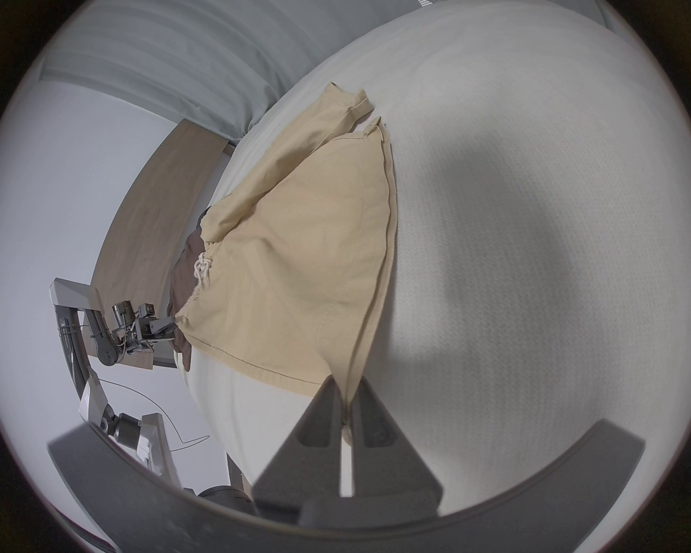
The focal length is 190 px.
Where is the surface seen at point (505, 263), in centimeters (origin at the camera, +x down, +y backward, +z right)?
(-0.6, -6.5, 6.9)

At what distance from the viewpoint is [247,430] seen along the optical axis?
0.500 ft

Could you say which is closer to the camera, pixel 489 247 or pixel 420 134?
pixel 489 247

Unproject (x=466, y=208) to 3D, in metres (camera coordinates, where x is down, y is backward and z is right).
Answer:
(-0.035, -0.081, 0.062)

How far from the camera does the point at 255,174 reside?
0.677 ft

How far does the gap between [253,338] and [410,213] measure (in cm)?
16.7

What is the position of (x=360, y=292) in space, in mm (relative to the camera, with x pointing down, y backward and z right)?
(8, -100, 8)

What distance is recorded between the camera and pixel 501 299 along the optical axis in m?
0.063

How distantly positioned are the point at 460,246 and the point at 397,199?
5.1 cm

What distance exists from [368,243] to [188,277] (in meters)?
0.554

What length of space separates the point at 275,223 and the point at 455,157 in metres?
0.165

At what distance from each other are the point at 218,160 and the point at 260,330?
1422mm

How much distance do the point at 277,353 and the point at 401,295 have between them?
106 mm

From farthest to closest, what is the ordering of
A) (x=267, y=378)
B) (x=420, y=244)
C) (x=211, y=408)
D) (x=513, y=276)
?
(x=211, y=408) > (x=267, y=378) > (x=420, y=244) > (x=513, y=276)

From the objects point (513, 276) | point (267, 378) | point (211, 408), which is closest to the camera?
point (513, 276)

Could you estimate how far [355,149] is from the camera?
0.446 ft

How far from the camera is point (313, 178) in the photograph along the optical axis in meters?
0.156

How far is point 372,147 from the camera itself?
0.421 feet

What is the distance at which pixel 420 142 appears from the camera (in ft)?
0.355

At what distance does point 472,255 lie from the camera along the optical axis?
7.5 cm

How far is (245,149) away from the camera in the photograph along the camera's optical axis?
0.681 metres

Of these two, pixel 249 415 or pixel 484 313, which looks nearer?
pixel 484 313

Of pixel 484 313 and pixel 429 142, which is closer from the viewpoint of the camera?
pixel 484 313
